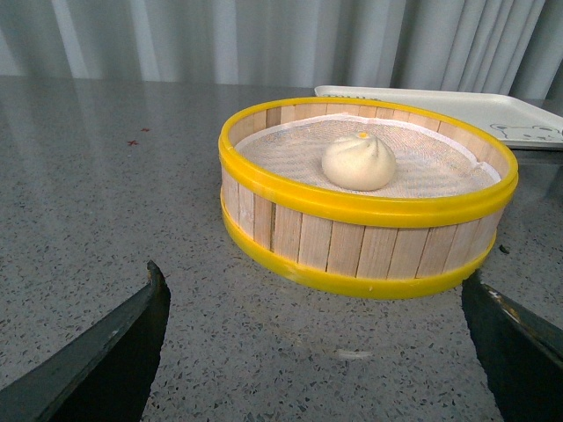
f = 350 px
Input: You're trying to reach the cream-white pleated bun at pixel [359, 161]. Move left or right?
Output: right
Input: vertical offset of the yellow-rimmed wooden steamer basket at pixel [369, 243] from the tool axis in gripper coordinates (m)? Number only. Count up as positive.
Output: -0.038
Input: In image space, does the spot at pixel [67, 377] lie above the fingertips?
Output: no
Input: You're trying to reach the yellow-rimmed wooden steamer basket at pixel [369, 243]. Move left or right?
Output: right
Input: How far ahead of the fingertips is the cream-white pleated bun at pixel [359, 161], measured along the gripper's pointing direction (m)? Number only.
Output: 0.165
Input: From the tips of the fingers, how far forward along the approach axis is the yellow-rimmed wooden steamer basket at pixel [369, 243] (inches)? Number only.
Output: 3.1
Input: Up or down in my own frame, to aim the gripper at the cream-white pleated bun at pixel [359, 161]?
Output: down
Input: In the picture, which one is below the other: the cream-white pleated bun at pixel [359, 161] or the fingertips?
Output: the fingertips
